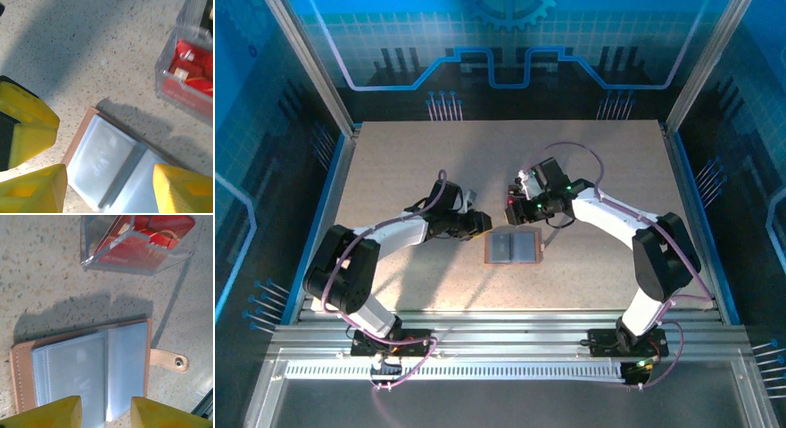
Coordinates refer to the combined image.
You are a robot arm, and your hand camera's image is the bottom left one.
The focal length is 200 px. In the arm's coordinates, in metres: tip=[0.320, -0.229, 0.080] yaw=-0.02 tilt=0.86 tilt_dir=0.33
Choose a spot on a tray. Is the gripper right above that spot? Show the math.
Tray: at (91, 240)
Where the gripper would land: (42, 373)
Error right in the image ≈ 0.046 m
Error up in the image ≈ 0.092 m
Image right, in the arm's axes = (cos(yaw), sin(yaw)) = (cos(-0.02), sin(-0.02)) = (1.000, -0.020)
Image up, in the arm's axes = (-sin(yaw), cos(yaw)) = (0.020, 1.000)
Move = error right * image right + error up * image up = 0.046 * (1.000, -0.020) + 0.092 * (0.020, 1.000) = (0.048, 0.091) m
New position = tip + move = (0.320, -0.229) + (0.048, 0.091) = (0.368, -0.138) m
Distance to move = sqrt(0.048^2 + 0.091^2) = 0.103 m
Lined up (within 0.02 m)? 0.103 >= 0.02, so no
